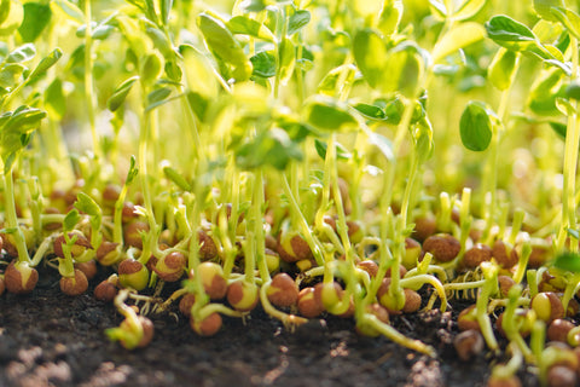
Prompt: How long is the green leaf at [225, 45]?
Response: 0.015 metres

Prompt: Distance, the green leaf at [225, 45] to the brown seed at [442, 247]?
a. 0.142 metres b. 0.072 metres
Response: b

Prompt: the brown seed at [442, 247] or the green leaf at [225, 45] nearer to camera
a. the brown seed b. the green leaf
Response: b

